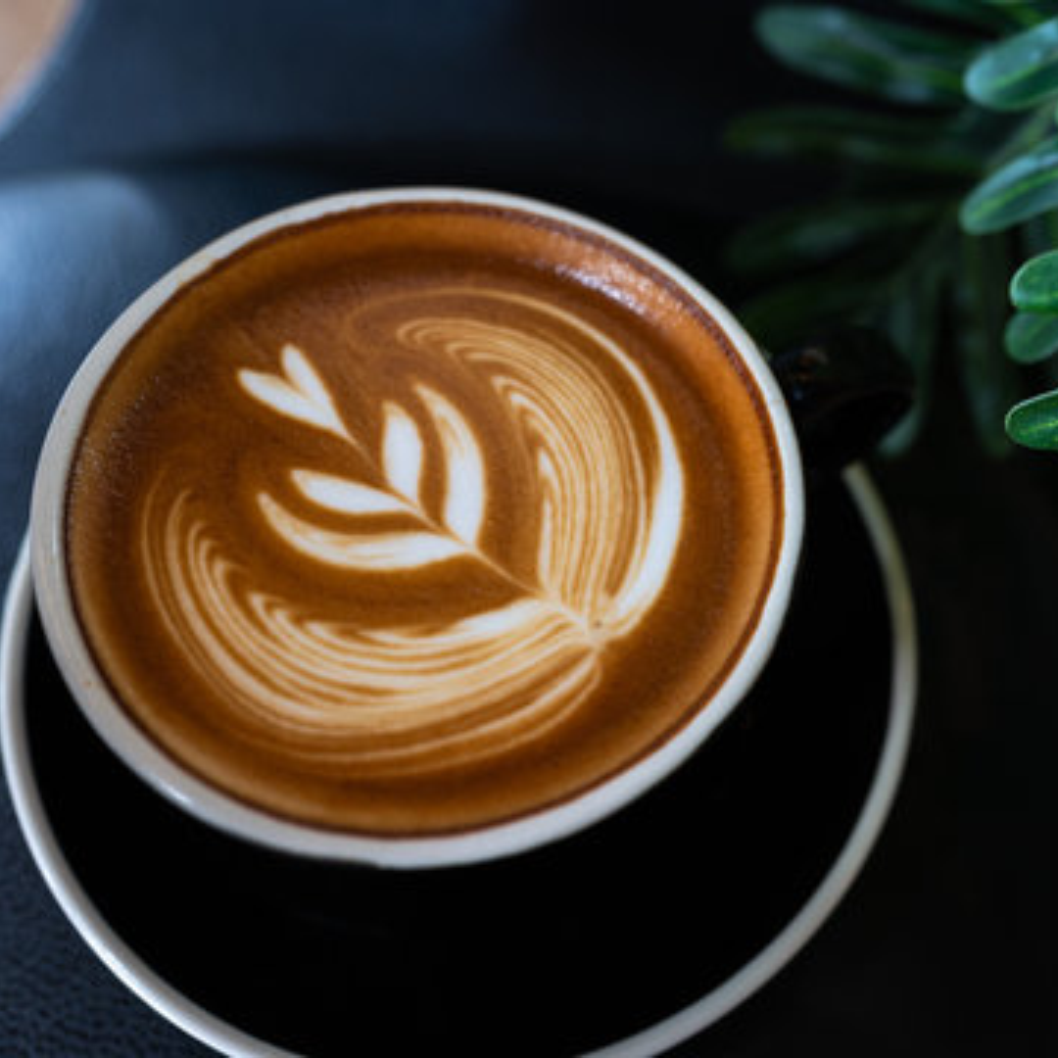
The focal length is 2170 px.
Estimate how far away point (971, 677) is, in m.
0.377
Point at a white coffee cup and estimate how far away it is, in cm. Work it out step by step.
Location: (360, 841)
Endpoints: (36, 571), (789, 583)
Size in the image = √((789 - 36)² + (583 - 571)²) = 753 px
True size ≈ 10.3 cm
Distance from the camera = focal length · true size / size in the image = 2170 · 10.3 / 753 = 29.7 cm
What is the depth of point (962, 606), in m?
0.383
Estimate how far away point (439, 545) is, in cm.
31.7
